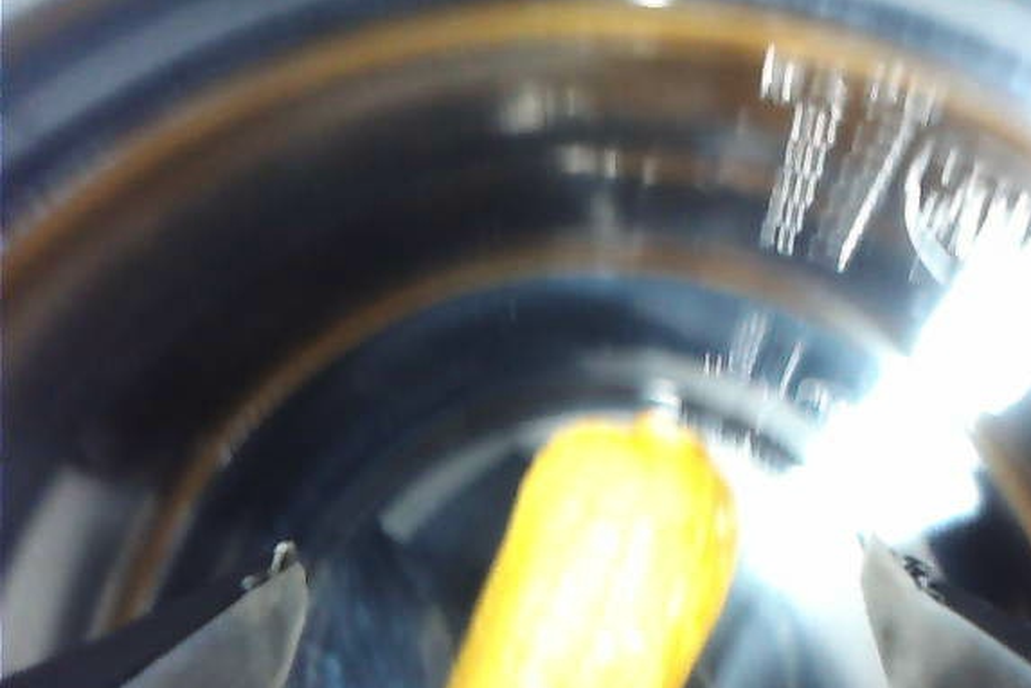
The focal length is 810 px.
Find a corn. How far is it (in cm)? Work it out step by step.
Pixel: (603, 613)
Edges: (474, 612), (686, 680)
Span in pixels = sqrt((686 - 474)^2 + (680 - 612)^2) = 223 px
Real span: about 3.5 cm
Distance = focal length * real span / span in pixels = 810 * 3.5 / 223 = 12.7 cm
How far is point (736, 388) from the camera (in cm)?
17.9
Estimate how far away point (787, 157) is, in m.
0.14
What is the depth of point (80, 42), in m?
0.11
